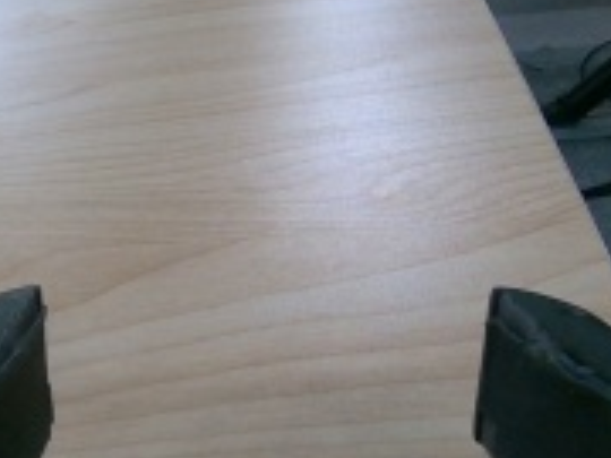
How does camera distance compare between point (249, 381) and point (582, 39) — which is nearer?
point (249, 381)

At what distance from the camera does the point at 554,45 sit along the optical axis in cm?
156.6

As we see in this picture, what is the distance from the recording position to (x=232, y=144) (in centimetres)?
23.6

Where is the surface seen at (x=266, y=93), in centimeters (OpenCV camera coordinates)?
(-1.4, -4.6, 26.0)

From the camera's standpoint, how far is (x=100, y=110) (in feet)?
0.85

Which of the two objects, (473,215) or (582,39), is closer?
(473,215)

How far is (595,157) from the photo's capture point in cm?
129.2

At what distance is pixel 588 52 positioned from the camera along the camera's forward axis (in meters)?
1.52

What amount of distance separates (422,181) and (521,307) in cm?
12.3

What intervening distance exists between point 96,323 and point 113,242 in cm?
3.2

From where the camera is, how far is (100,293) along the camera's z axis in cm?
18.6

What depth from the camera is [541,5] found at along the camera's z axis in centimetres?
171.1

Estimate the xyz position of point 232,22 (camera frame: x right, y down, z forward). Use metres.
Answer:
(-0.031, -0.083, 0.306)

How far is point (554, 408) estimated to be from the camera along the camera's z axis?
82mm

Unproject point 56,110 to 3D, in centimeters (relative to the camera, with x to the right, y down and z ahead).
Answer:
(-9.1, -4.3, 26.2)

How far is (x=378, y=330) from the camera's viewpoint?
6.74 inches

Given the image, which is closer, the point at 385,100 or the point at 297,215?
the point at 297,215

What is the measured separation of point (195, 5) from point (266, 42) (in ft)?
0.17

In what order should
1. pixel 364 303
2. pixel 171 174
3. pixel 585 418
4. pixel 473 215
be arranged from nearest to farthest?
pixel 585 418 < pixel 364 303 < pixel 473 215 < pixel 171 174

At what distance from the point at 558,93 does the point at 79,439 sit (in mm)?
1378

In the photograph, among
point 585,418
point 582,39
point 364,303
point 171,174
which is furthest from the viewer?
point 582,39

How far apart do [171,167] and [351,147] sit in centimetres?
5.5

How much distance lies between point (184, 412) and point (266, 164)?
0.09 metres
